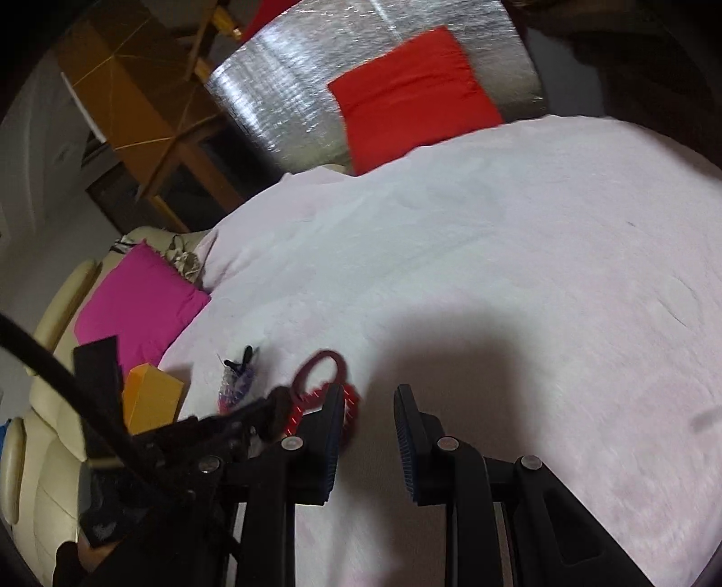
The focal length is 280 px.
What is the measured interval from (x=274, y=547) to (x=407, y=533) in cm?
9.6

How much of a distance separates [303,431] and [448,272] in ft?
0.528

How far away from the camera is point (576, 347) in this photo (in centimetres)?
12.0

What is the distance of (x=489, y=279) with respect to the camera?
180 millimetres

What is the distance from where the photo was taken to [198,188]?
81.9 centimetres

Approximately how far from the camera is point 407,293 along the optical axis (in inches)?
8.40

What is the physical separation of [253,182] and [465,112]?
786mm

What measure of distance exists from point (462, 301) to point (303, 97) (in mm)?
916

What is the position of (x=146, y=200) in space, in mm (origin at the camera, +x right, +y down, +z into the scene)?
(-965, -518, 857)

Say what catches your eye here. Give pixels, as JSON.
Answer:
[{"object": "red bracelet", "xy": [352, 406]}]

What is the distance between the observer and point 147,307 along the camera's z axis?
52.3 centimetres

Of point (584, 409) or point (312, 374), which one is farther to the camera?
point (312, 374)

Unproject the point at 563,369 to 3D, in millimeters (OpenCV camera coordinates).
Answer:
(105, 27, 118)

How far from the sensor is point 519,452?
106mm

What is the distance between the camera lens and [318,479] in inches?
2.76

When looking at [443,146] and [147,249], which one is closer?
[443,146]

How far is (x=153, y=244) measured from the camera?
83.6 centimetres

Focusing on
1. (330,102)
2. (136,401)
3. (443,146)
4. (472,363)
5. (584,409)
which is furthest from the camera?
(330,102)
